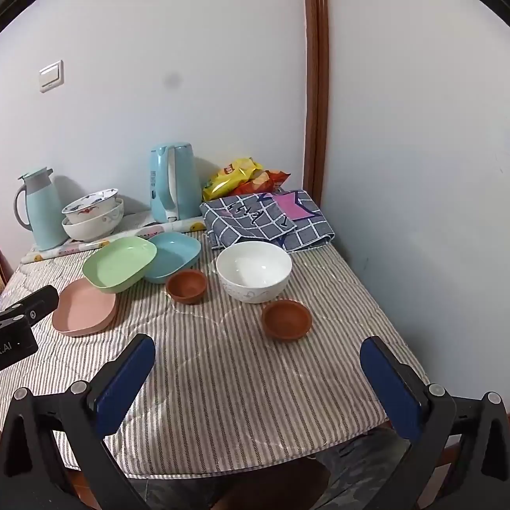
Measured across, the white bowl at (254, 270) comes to 5 inches.
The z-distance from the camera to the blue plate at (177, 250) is 20 inches.
